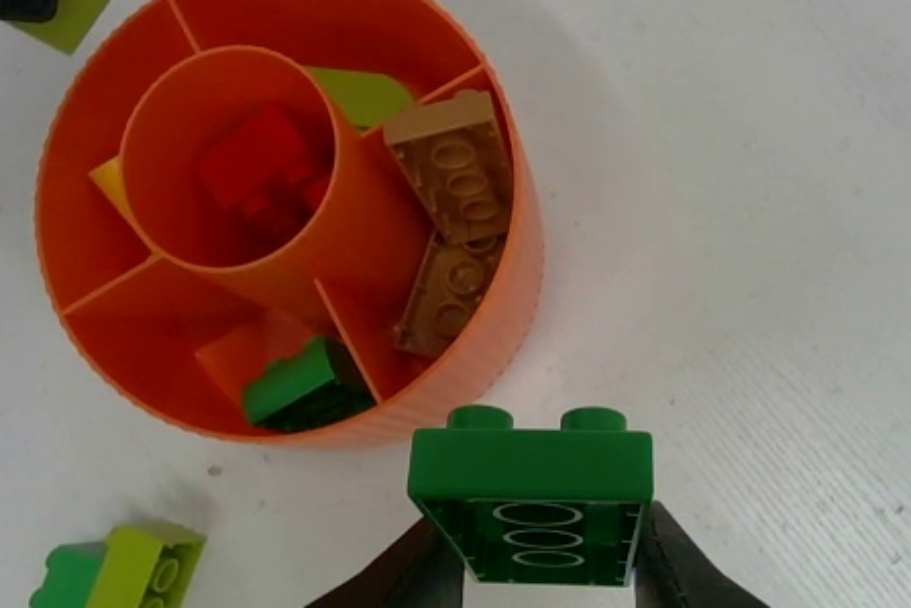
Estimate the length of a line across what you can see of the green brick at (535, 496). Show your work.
Actual size ≈ 3.2 cm
Endpoints: (408, 494), (650, 498)
Size in the image = sqrt((650 - 408)^2 + (498 - 494)^2) = 242 px
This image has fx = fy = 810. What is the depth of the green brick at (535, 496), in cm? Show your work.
Depth = focal length * actual size / size in the image = 810 * 3.2 / 242 = 10.7 cm
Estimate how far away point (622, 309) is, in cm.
32.0
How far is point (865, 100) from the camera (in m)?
0.319
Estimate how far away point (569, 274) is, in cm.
32.3
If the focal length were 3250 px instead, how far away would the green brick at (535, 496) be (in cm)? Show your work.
Depth = focal length * actual size / size in the image = 3250 * 3.2 / 242 = 43.0 cm
